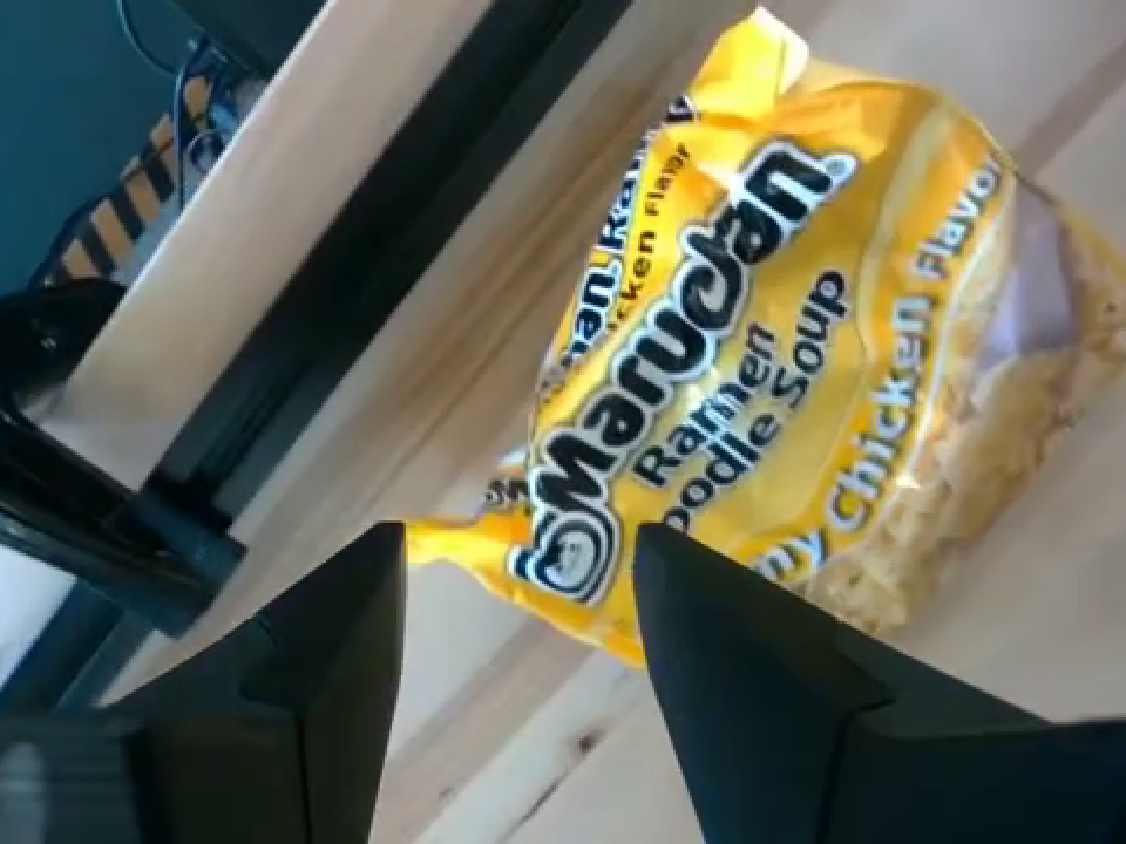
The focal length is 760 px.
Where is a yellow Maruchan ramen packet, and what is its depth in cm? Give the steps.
Pixel: (850, 324)
Opposite edges: (592, 641), (984, 132)
Size in the image = √((984 - 592)² + (641 - 132)²) = 642 px
Actual size ≈ 11.1 cm
Distance from the camera = focal length · actual size / size in the image = 760 · 11.1 / 642 = 13.1 cm
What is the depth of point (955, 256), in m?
0.13
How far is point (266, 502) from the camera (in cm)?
17.5
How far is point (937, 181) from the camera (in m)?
0.13
